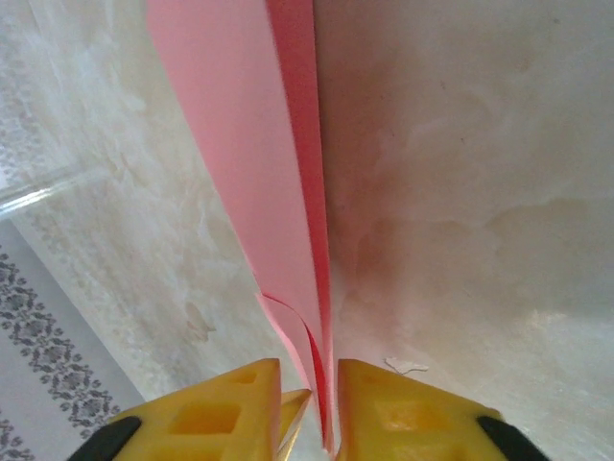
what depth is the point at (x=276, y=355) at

Its depth is about 19.2 cm.

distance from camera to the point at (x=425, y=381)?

That's 12.3 cm.

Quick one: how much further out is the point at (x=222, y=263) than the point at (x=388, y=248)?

About 7.5 cm further away.

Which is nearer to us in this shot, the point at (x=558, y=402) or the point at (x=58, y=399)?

I'd say the point at (x=558, y=402).

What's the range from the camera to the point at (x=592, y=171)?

Its depth is about 6.5 cm.

